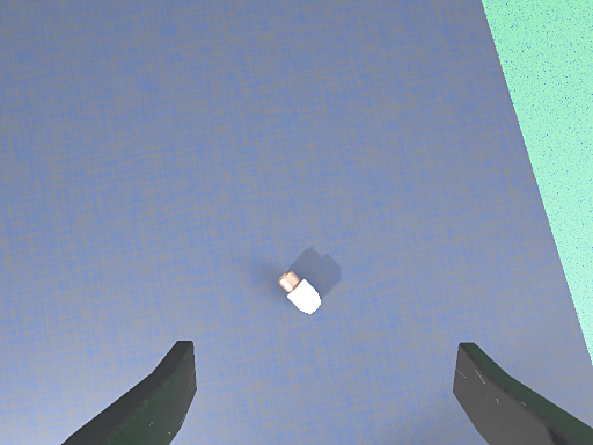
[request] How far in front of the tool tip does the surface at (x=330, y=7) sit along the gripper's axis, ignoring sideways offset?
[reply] 9.2 in
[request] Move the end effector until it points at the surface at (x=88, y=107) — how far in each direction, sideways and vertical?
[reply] Left by 7.4 in, up by 4.1 in
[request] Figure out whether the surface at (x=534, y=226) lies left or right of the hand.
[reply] Right
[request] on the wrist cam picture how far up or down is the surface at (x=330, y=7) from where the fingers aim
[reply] Up by 7.5 in
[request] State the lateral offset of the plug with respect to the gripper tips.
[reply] Left by 0.3 in
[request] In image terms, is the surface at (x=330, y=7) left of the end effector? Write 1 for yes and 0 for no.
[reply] 0
